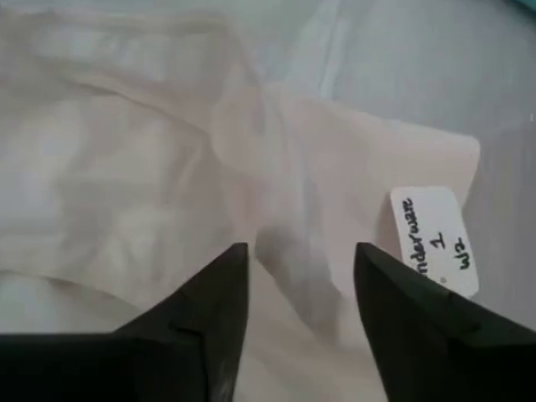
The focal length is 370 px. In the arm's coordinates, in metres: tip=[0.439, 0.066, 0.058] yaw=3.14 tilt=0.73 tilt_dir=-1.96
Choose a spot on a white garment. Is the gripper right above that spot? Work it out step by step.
White garment: at (104, 154)
Where the gripper would land: (248, 277)
Offset right in the image ≈ -0.063 m
Offset up in the image ≈ 0.046 m
Image right, in the arm's axes = (cos(yaw), sin(yaw)) = (cos(3.14), sin(3.14)) = (-1.000, 0.002)
Image up, in the arm's axes = (-sin(yaw), cos(yaw)) = (-0.002, -1.000)
Move = offset right · image right + offset up · image up = -0.063 · (-1.000, 0.002) + 0.046 · (-0.002, -1.000) = (0.063, -0.046) m
Target = tip + move = (0.439, 0.066) + (0.063, -0.046) = (0.502, 0.020) m
Distance to move = √(0.063² + (-0.046)²) = 0.078 m
Lined up (within 0.02 m)? 0.078 ≥ 0.02, so no
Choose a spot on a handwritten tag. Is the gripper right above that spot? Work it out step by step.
Handwritten tag: at (431, 230)
Where the gripper would land: (248, 277)
Offset right in the image ≈ 0.078 m
Offset up in the image ≈ 0.020 m
Image right, in the arm's axes = (cos(yaw), sin(yaw)) = (cos(3.14), sin(3.14)) = (-1.000, 0.002)
Image up, in the arm's axes = (-sin(yaw), cos(yaw)) = (-0.002, -1.000)
Move = offset right · image right + offset up · image up = 0.078 · (-1.000, 0.002) + 0.020 · (-0.002, -1.000) = (-0.078, -0.020) m
Target = tip + move = (0.439, 0.066) + (-0.078, -0.020) = (0.361, 0.046) m
Distance to move = √((-0.078)² + (-0.020)²) = 0.081 m
Lined up (within 0.02 m)? 0.081 ≥ 0.02, so no
